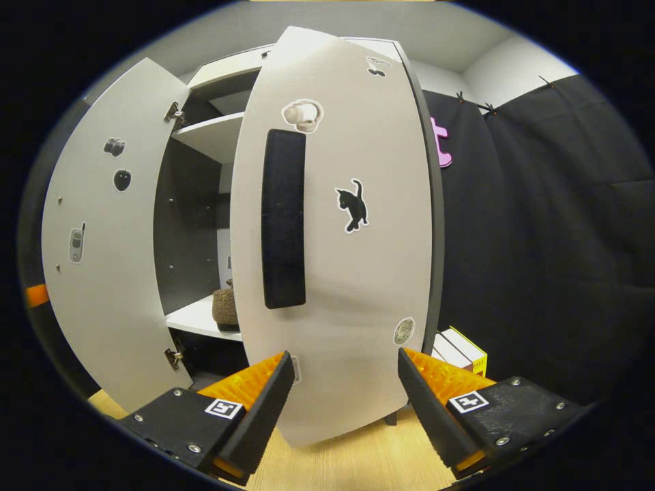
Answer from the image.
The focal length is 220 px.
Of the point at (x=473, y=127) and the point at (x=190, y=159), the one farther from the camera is the point at (x=473, y=127).
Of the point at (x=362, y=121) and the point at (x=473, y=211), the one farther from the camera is the point at (x=473, y=211).
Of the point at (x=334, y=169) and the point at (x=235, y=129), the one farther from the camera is the point at (x=235, y=129).
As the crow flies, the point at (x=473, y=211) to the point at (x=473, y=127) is 55cm.
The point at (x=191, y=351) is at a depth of 43cm.
